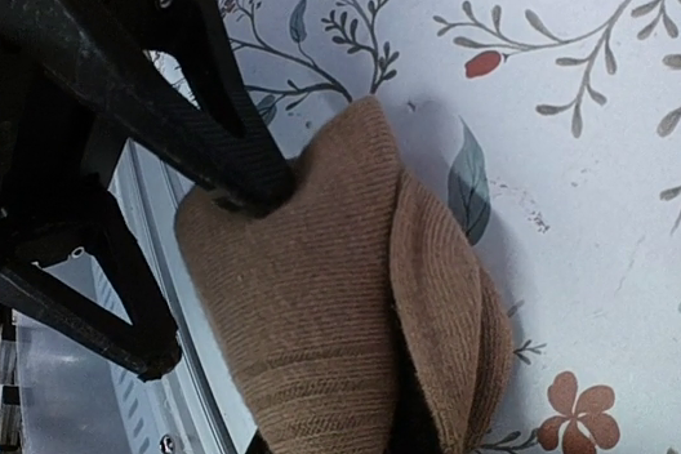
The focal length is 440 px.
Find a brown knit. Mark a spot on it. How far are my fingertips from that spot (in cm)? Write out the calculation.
Where the fingertips would meet: at (334, 425), depth ≈ 9.3 cm
Brown knit: at (298, 284), depth ≈ 7.6 cm
Ahead = object depth − fingertip depth = 7.6 − 9.3 = -1.7 cm
Right of the fingertips ≈ -0.7 cm
Down from the fingertips ≈ -3.8 cm
Straight-line distance = √(ahead² + right² + down²) = √((-1.7)² + (-0.7)² + (-3.8)²) = 4.2 cm
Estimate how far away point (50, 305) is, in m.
0.103
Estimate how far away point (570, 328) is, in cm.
7.6
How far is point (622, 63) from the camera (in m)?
0.078
